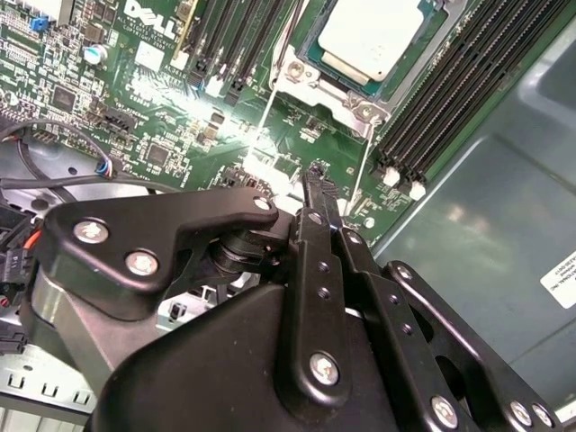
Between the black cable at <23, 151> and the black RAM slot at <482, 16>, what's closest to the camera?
black RAM slot
